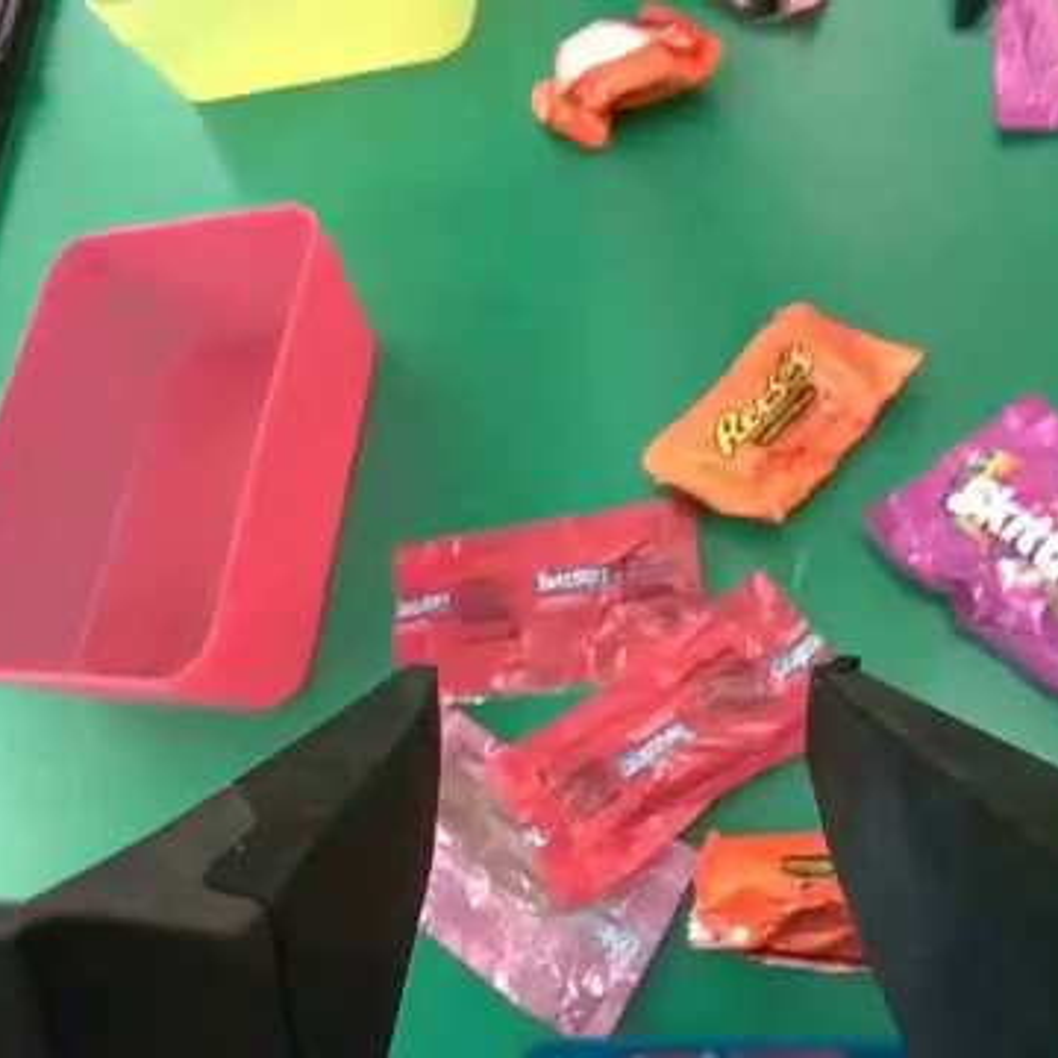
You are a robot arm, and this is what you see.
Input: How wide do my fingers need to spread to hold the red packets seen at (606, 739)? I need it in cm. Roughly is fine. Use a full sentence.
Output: The span of the red packets seen at (606, 739) from edge to edge is 5cm.
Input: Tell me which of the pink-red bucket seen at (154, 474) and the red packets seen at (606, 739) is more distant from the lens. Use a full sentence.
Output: Of the pink-red bucket seen at (154, 474) and the red packets seen at (606, 739), the camera is farther from the pink-red bucket.
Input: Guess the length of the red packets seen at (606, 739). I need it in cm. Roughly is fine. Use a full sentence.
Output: Lengthwise, the red packets seen at (606, 739) comes in at around 11cm.
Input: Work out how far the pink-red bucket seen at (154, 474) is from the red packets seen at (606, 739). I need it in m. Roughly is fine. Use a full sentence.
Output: The distance separating the pink-red bucket seen at (154, 474) and the red packets seen at (606, 739) is roughly 0.23m.
